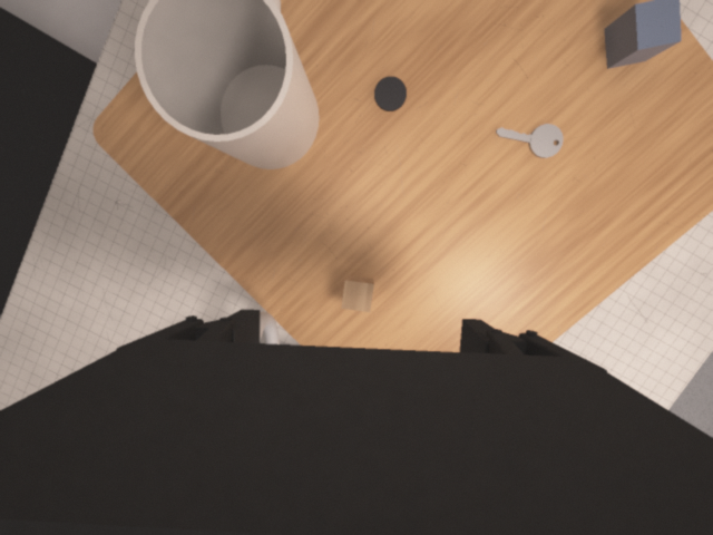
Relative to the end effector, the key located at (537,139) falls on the right.
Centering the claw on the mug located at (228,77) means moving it 9.0 centimetres left and 15.6 centimetres up.
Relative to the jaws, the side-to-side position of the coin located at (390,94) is 2.0 centimetres right.
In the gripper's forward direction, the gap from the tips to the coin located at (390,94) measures 8.1 centimetres.
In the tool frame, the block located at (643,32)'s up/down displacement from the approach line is 17.2 centimetres up.
